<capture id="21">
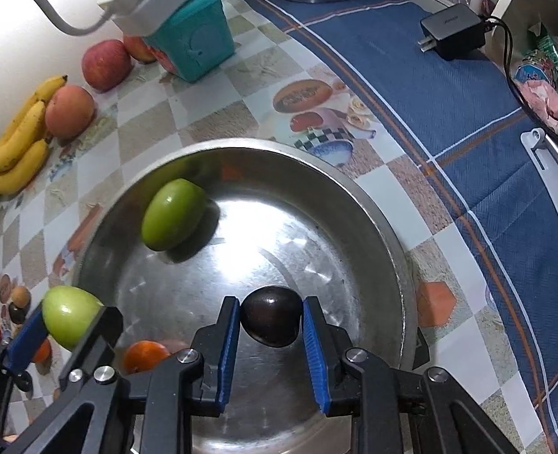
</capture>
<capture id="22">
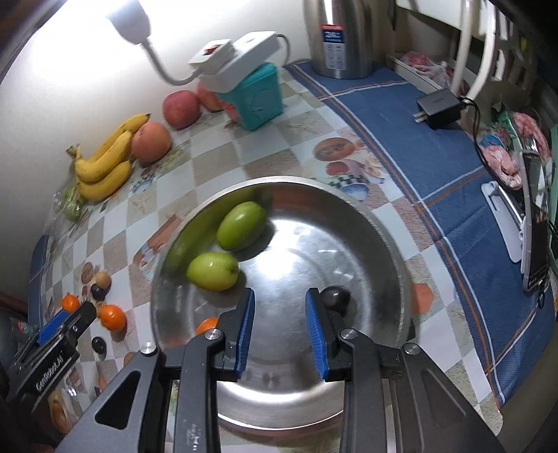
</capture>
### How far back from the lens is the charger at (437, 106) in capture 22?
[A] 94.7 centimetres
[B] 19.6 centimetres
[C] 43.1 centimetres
B

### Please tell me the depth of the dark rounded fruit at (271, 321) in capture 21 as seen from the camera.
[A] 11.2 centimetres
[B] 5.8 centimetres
A

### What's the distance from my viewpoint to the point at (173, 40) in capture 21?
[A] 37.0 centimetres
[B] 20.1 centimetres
B

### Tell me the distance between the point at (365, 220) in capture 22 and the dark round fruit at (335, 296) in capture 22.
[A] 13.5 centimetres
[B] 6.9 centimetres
B

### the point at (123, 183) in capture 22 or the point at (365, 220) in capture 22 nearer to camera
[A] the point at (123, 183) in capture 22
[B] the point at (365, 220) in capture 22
B

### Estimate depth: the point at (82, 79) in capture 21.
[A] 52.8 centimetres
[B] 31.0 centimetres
B

